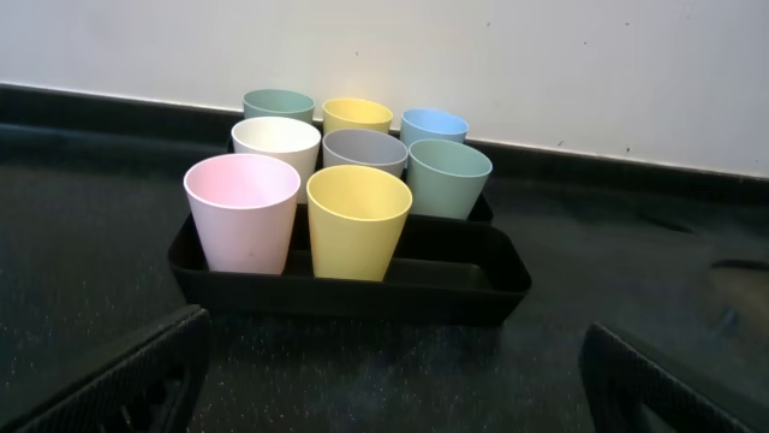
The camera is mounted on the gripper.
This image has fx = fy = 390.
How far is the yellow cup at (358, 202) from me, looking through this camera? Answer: Around 30.4 cm
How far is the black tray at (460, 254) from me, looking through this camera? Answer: Around 35.2 cm
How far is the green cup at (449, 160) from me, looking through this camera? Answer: Around 37.8 cm
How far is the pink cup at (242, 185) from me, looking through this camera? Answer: Around 29.2 cm
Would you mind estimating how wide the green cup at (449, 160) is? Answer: Around 6.6 cm
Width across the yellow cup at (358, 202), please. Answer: Around 6.3 cm
